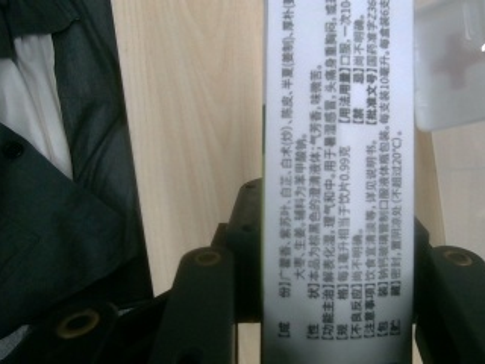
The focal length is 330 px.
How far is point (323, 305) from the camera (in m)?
0.066
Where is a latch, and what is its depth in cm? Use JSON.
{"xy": [467, 108], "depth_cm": 17.3}
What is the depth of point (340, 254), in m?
0.067
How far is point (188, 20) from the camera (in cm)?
22.6
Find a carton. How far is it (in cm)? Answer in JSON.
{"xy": [337, 175], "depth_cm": 6.7}
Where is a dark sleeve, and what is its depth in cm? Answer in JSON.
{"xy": [35, 188], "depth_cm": 27.9}
